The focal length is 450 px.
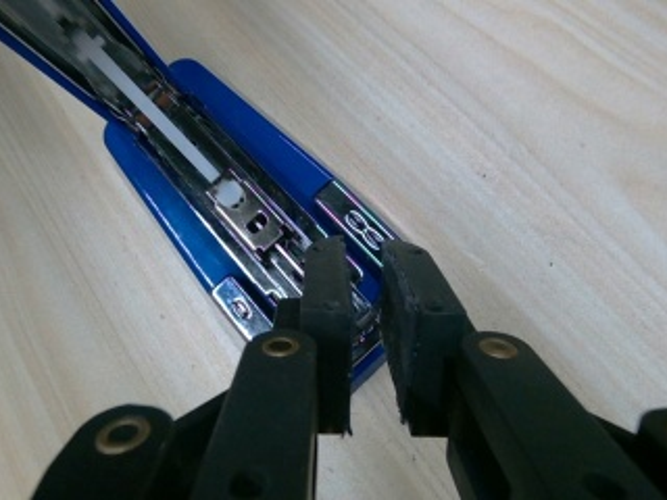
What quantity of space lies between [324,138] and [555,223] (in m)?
0.08

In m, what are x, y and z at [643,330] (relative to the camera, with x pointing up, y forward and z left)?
(-0.023, 0.131, -0.089)

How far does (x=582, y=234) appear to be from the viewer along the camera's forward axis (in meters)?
0.14

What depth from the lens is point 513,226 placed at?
0.14 meters

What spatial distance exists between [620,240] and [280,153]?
0.362ft

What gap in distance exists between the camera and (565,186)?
0.14 metres

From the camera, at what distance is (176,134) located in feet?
0.47

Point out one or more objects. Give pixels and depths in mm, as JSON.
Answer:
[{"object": "staple rail", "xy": [242, 221], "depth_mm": 141}]

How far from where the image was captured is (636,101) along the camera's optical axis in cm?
14.8

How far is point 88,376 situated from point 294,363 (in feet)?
0.42

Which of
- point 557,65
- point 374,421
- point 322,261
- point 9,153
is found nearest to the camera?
point 322,261

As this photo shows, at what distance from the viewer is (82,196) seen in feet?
0.58

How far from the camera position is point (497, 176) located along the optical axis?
0.15 metres

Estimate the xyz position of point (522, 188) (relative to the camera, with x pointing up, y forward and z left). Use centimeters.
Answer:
(2.0, 14.7, -6.1)

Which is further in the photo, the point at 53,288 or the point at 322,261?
the point at 53,288

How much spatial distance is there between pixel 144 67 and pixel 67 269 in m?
0.08

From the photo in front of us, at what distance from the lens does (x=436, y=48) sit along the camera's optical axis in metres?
0.17

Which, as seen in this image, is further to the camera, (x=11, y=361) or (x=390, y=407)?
(x=11, y=361)
